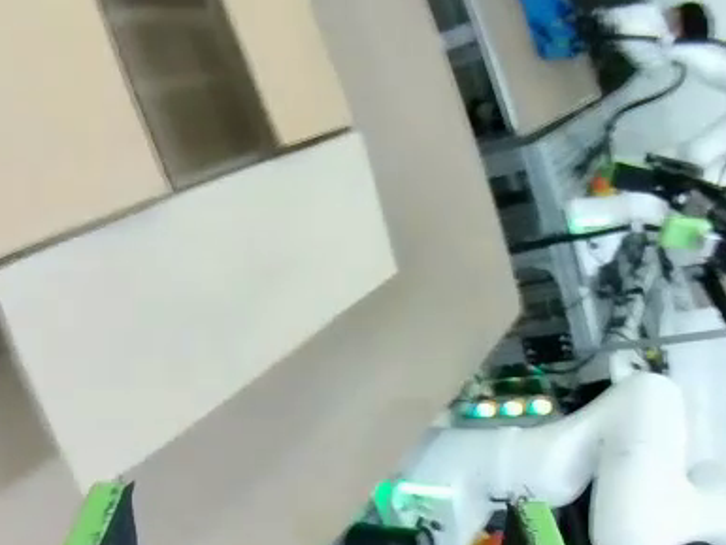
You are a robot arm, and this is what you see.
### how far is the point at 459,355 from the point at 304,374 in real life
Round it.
approx 31 centimeters

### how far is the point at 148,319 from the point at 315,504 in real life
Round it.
approx 31 centimeters

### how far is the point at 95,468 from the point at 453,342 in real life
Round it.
approx 59 centimeters

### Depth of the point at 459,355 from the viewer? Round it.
87 centimeters from the camera.

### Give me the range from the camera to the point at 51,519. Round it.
The point at 51,519 sits about 39 centimeters away.

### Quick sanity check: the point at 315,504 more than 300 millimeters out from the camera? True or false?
True

